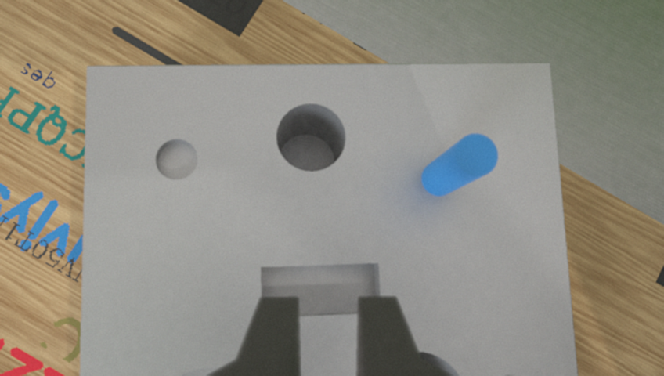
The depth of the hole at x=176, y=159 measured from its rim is 0.2 inches.
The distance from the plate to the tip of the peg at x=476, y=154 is 1.5 inches.
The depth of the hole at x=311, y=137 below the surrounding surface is 1.7 inches.
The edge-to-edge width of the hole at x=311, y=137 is 0.8 inches.
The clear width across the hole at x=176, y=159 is 0.5 inches.
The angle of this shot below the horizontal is 81 degrees.
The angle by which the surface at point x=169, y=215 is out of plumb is 90 degrees.
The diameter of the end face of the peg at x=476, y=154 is 0.4 inches.
